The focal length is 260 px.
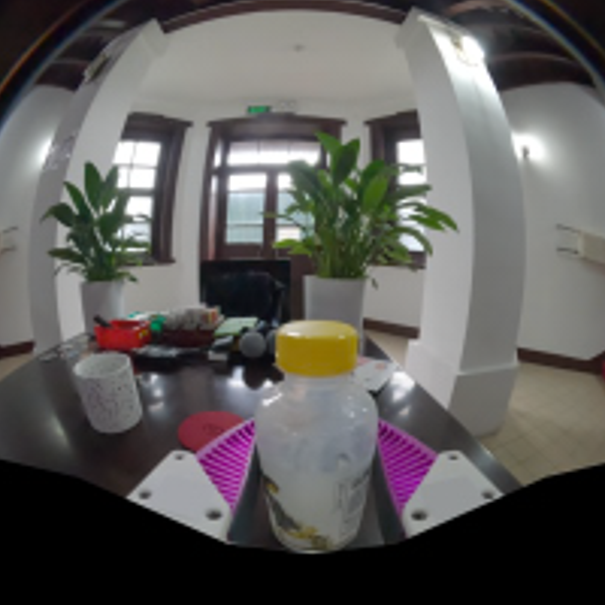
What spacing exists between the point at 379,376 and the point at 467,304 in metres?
0.835

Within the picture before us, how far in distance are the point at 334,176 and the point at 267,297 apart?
0.596m

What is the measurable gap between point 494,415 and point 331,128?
12.158 ft

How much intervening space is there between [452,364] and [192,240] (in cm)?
321.7

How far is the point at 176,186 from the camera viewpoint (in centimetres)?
304.3

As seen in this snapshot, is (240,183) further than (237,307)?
Yes

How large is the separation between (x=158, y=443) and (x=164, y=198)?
3.511 m

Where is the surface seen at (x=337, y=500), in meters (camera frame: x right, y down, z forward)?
(0.015, 0.092, 0.096)

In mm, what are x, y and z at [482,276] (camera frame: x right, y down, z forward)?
(803, -125, 984)

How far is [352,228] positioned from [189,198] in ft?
10.417

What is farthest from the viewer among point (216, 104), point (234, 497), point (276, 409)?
point (216, 104)

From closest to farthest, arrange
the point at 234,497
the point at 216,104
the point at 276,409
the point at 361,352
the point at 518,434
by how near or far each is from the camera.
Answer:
the point at 234,497
the point at 276,409
the point at 361,352
the point at 518,434
the point at 216,104

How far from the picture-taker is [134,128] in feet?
7.803

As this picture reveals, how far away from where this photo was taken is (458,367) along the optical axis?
106.5 centimetres

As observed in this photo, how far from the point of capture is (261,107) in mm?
2884

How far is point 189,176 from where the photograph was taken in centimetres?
304.0

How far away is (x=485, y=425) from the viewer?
1.086 m

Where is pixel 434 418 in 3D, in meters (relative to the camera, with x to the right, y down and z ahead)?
(0.181, 0.160, 0.307)

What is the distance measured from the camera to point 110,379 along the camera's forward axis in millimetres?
243

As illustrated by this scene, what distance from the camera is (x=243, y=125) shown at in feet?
9.722

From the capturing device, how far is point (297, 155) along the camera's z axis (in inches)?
134.30

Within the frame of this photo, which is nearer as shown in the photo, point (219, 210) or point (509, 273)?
point (509, 273)

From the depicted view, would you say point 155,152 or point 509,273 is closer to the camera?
point 509,273
